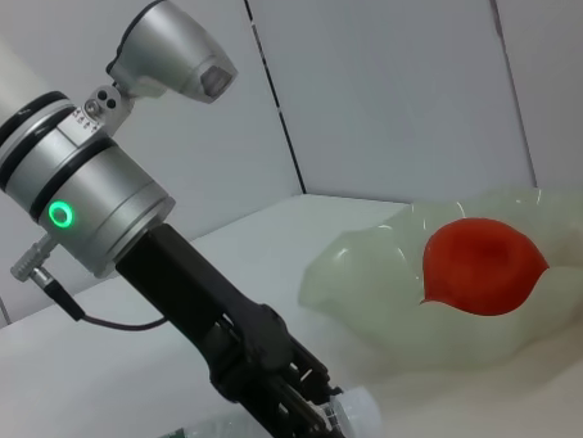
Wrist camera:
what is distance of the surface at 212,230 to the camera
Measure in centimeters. 97.8
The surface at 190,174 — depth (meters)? 0.954
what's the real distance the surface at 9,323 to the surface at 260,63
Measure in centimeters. 43.1
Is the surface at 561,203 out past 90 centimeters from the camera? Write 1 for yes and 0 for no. 0
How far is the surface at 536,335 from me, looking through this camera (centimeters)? 48.5
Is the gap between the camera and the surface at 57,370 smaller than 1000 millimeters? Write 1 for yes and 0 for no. 1
